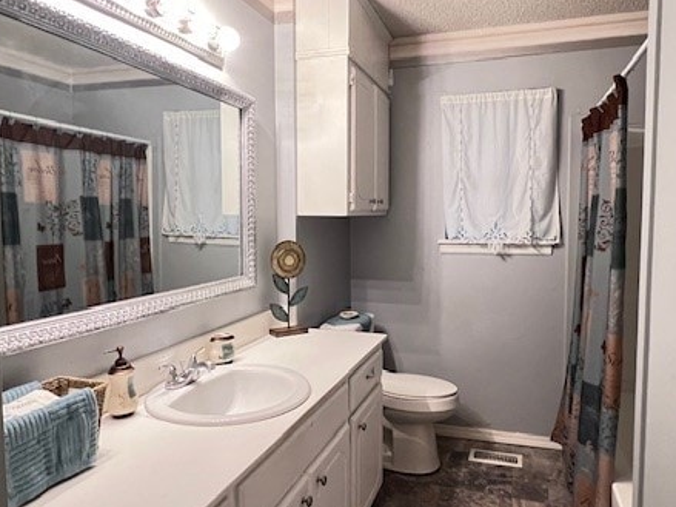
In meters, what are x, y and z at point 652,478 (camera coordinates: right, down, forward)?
(0.71, 0.50, 1.00)

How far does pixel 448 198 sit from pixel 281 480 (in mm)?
1950

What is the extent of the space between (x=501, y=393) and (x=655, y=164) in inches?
80.2

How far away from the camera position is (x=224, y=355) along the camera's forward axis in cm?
173

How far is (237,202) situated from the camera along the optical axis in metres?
1.98

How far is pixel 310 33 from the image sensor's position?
2.13m

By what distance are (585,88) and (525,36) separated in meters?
0.44

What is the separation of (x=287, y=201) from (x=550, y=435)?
2.00 m

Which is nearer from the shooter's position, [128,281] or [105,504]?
[105,504]

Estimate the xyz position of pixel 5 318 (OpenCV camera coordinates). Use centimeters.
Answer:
(-76, 15, 112)

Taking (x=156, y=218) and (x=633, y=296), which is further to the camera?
(x=633, y=296)

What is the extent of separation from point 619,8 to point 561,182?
2.95 feet

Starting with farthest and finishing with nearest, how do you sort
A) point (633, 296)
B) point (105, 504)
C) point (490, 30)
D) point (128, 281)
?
point (490, 30), point (633, 296), point (128, 281), point (105, 504)

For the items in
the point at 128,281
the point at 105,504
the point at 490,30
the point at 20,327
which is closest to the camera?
the point at 105,504

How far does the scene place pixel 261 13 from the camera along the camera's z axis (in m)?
2.10

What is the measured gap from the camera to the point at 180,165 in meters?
1.68

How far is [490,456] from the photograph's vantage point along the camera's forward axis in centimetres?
259

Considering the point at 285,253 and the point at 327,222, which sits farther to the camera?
the point at 327,222

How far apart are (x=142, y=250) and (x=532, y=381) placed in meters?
2.21

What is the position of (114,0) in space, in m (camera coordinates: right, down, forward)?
(-0.63, -0.72, 1.36)

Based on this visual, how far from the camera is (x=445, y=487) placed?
2.29 metres

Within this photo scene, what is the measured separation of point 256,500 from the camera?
1100 mm

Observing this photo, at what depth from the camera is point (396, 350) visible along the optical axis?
2.92 m
